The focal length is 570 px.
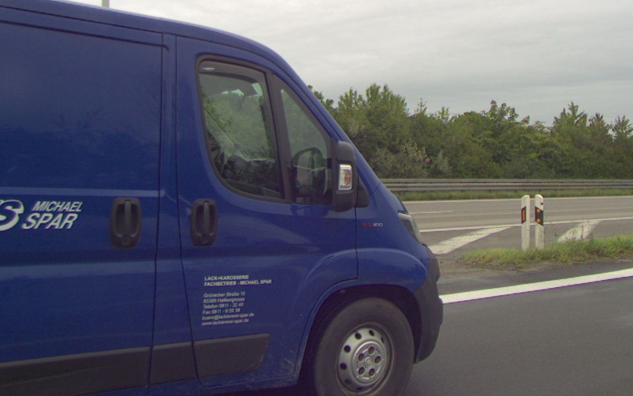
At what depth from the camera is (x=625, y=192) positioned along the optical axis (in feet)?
101

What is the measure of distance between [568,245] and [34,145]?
908 cm

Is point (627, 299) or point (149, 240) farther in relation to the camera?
point (627, 299)

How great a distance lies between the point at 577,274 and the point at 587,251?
6.30 feet

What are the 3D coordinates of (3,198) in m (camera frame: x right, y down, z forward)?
(-1.28, 0.00, 2.32)

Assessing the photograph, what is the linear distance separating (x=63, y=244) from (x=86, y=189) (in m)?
0.25

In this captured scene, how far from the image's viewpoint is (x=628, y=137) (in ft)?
154

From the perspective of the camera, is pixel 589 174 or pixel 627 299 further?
pixel 589 174

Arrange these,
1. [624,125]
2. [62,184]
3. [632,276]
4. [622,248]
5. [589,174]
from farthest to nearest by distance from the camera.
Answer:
[624,125] → [589,174] → [622,248] → [632,276] → [62,184]

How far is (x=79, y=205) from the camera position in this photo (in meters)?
2.59

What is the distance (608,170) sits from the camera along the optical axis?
3886 cm

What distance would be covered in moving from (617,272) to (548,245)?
135 cm

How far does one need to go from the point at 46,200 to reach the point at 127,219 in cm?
40

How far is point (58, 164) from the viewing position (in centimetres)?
261

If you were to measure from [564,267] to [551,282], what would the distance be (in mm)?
941

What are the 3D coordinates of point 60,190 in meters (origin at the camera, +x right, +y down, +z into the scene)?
(-1.14, -0.04, 2.53)

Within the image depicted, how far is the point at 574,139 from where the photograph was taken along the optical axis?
38966 millimetres

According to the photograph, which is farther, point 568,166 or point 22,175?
point 568,166

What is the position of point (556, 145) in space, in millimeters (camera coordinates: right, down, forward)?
(15145, -3188, 35819)

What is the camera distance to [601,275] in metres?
8.13

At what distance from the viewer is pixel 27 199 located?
7.94ft

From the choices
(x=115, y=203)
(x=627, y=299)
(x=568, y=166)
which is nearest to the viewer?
(x=115, y=203)

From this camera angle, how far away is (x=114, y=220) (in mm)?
2717
